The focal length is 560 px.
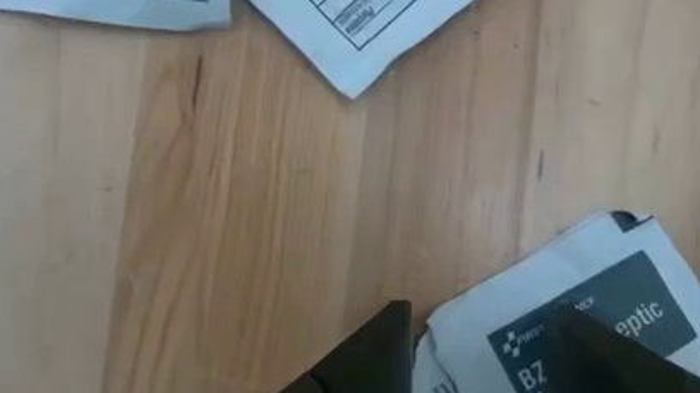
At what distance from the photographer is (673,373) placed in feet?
0.223

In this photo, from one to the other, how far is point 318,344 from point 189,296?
26mm

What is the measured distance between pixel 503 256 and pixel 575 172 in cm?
2.3

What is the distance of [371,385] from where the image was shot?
0.070 m

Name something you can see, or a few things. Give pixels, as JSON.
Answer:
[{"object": "dark label", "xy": [606, 321]}]

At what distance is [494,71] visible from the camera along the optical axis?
11.3cm

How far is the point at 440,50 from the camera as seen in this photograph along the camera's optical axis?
0.374 ft

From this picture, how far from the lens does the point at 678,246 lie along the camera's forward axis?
109 millimetres

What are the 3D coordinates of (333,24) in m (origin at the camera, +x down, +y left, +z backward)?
(-0.034, 0.003, -0.113)

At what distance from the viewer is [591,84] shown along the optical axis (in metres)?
0.113

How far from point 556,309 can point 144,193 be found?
8.1 centimetres

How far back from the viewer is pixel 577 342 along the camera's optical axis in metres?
0.082

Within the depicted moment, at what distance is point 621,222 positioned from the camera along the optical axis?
0.109 m

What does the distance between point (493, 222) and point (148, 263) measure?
0.067 metres

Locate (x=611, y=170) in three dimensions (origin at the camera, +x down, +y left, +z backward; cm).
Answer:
(-0.5, -5.5, -11.1)
